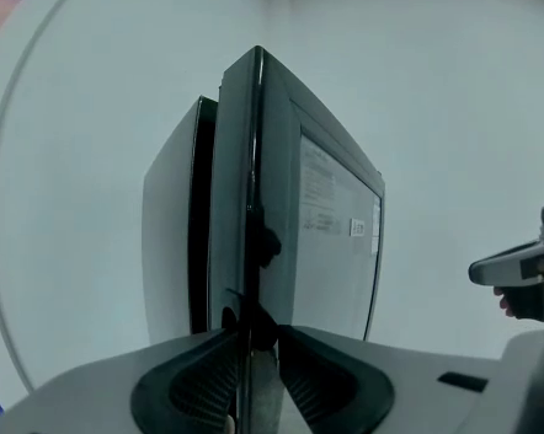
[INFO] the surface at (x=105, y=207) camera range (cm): 31.7
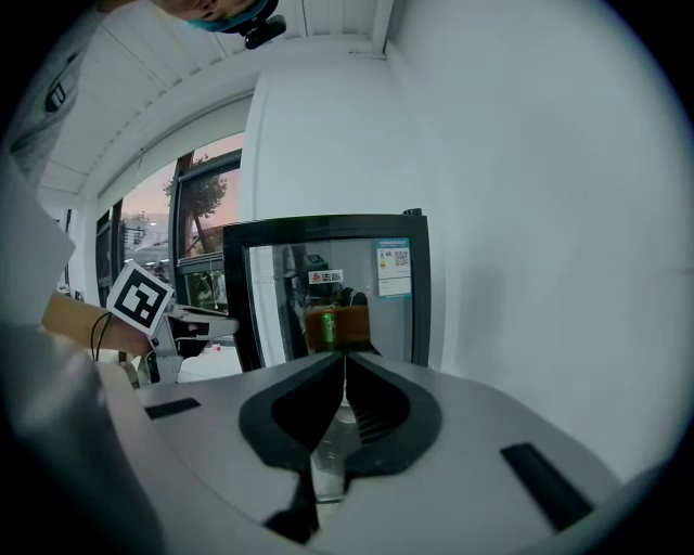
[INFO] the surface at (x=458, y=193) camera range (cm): 57.9
